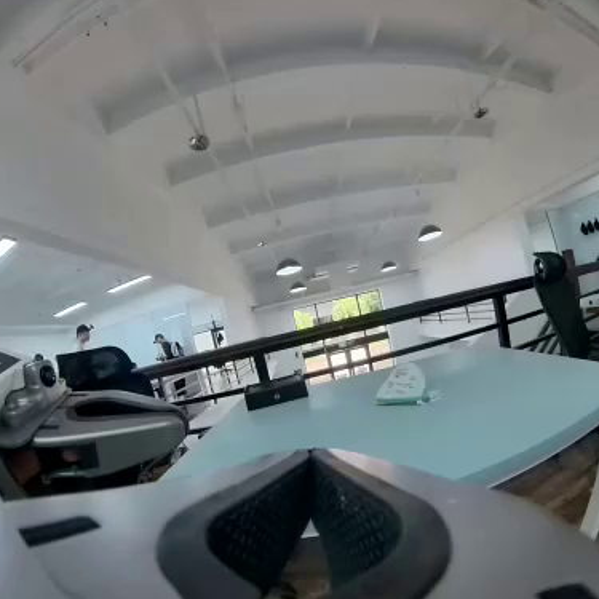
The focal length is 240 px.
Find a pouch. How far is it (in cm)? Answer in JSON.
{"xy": [403, 384], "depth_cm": 71.8}
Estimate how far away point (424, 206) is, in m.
5.829
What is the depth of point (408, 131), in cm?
323.0
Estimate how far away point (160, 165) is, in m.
2.968
